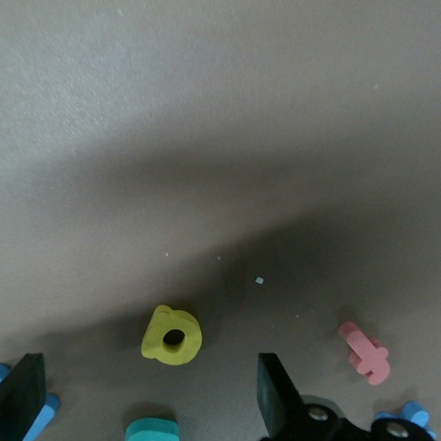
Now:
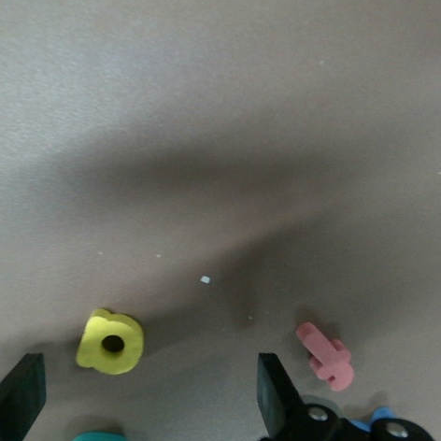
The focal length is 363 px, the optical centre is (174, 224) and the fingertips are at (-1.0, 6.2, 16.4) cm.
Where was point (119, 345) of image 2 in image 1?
[180, 339]
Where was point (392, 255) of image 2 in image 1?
[417, 253]
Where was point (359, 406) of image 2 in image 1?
[391, 400]
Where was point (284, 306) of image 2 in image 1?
[327, 306]
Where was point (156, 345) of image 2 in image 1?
[212, 339]
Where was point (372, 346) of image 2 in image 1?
[406, 344]
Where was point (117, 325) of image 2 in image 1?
[179, 320]
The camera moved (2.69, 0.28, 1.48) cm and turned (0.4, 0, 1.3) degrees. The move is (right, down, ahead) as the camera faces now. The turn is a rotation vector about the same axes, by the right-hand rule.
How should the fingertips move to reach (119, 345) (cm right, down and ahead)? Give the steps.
In image 1: (180, 339)
Lens distortion: small
Corrected for the turn = (180, 339) rotated by (-0.4, 0, -1.3) degrees = (183, 342)
Shift in x = 183 - 119 = 64 px
Pixels from centre = 183 - 174 = 9 px
Depth = (focal length * move right - pixels from centre * move ahead) / shift = (363 * 2.69 - 9 * 1.48) / 64 = (976.47 - 13.32) / 64 = 963.15 / 64 = 15.0 cm
Right of the camera = (x - centre x) * depth / focal length = (119 - 174) * 15.0 / 363 = -2.3 cm
Down from the camera = (y - centre y) * depth / focal length = (345 - 224) * 15.0 / 363 = 5.0 cm
Offset = (right, down, depth) - fingertips = (-2.3, 5.0, 15.0) - (-1.0, 6.2, 16.4) = (-1.3, -1.2, -1.4) cm
Between the fingers? maybe
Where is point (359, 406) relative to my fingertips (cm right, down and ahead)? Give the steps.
In image 1: (391, 400)
Lens distortion: small
Corrected for the turn = (391, 400) rotated by (-0.4, 0, -1.3) degrees = (396, 398)
Shift in x = 396 - 359 = 37 px
Pixels from centre = 396 - 174 = 222 px
Depth = (focal length * move right - pixels from centre * move ahead) / shift = (363 * 2.69 - 222 * 1.48) / 37 = (976.47 - 328.56) / 37 = 647.91 / 37 = 17.5 cm
Right of the camera = (x - centre x) * depth / focal length = (359 - 174) * 17.5 / 363 = 8.9 cm
Down from the camera = (y - centre y) * depth / focal length = (406 - 224) * 17.5 / 363 = 8.8 cm
Offset = (right, down, depth) - fingertips = (8.9, 8.8, 17.5) - (-1.0, 6.2, 16.4) = (9.9, 2.6, 1.1) cm
Between the fingers? no
